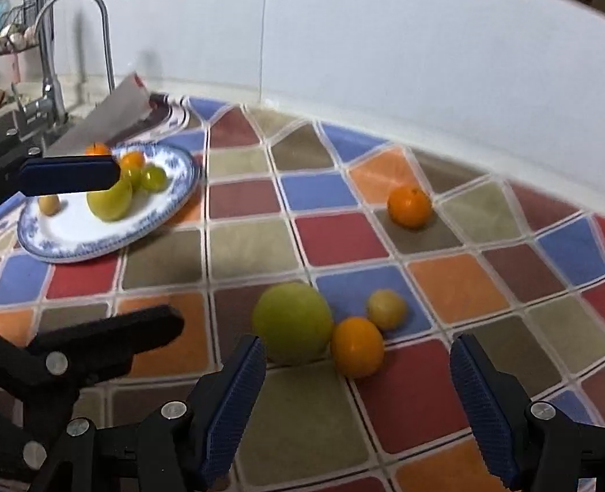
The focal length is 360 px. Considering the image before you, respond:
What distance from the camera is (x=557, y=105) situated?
0.27m

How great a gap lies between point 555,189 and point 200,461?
396 millimetres

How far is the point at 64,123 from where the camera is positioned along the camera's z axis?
59.8 cm

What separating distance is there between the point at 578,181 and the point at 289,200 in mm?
317

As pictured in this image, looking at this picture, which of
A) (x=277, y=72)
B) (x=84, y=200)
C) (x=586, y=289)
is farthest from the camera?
(x=277, y=72)

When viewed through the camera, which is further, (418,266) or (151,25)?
(151,25)

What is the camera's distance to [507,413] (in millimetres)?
69

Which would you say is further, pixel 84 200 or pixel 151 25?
pixel 151 25

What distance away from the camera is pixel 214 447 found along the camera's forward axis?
7.3cm

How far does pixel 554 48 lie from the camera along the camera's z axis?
241 mm

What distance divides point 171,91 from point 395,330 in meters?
0.49

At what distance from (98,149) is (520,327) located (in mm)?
471

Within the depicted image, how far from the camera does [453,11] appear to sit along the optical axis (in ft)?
0.90

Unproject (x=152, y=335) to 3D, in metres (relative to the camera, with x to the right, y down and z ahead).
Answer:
(-0.050, 0.029, 0.108)

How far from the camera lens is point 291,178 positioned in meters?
0.38

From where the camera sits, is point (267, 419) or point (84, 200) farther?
point (84, 200)

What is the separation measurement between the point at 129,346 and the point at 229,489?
10.9 centimetres

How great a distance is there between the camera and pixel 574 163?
0.29 metres

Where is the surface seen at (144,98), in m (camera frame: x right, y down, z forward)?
(-0.261, -0.231, 0.496)

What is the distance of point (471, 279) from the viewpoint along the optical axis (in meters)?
0.27

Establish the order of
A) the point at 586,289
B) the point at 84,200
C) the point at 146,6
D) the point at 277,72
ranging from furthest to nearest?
1. the point at 146,6
2. the point at 277,72
3. the point at 84,200
4. the point at 586,289

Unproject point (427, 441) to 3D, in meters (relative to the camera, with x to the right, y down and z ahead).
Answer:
(0.067, 0.112, 0.172)

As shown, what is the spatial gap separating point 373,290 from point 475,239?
127 millimetres
